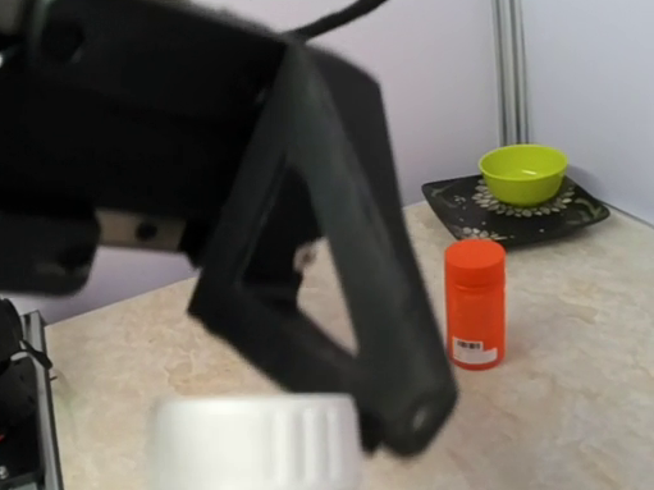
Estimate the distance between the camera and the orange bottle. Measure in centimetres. 51.9 centimetres
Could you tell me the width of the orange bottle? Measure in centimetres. 4.9 centimetres
